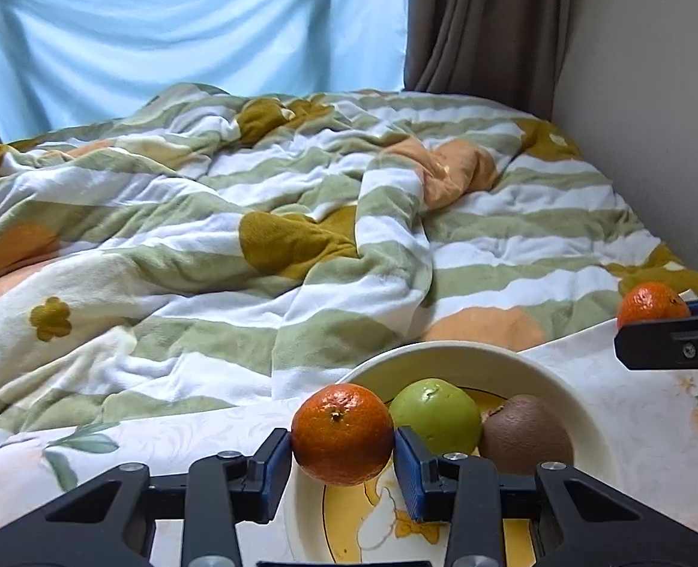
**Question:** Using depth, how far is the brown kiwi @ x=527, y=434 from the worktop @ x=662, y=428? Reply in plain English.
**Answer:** 14.7 centimeters or so.

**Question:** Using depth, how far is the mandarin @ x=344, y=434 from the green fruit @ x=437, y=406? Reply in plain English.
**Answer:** 10.4 centimeters or so.

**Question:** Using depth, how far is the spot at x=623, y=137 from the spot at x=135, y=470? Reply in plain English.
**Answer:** 116.7 centimeters or so.

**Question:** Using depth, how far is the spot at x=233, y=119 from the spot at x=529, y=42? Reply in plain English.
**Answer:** 86.8 centimeters or so.

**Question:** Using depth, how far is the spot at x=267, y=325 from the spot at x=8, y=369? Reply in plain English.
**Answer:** 36.9 centimeters or so.

